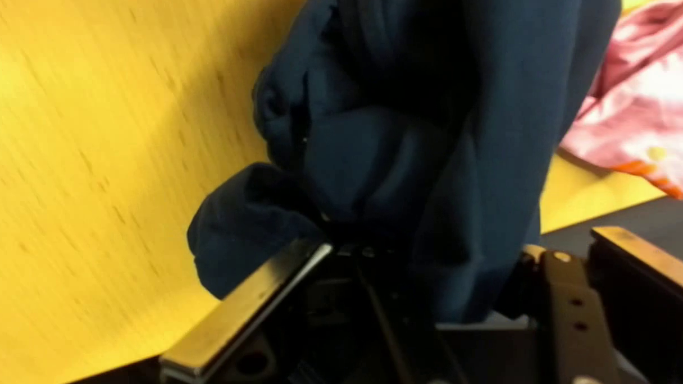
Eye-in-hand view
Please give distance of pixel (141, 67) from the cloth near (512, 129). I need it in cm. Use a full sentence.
Pixel (141, 67) and the cloth near (512, 129) are 23.5 centimeters apart.
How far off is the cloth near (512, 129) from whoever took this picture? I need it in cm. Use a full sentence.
The distance from the camera to the cloth near (512, 129) is 10.2 centimeters.
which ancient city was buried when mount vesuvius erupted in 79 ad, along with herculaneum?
pompeii was buried in that eruption.
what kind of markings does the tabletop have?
it has a wood grain pattern with small darker flecks and streaks.
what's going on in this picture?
a robot gripper is at a bunched-up dark blue cloth over a yellow wooden surface, with a shiny pink fabric off to the right.
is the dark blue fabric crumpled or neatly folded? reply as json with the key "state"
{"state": "crumpled"}
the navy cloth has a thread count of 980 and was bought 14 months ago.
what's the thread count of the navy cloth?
a thread count of 980
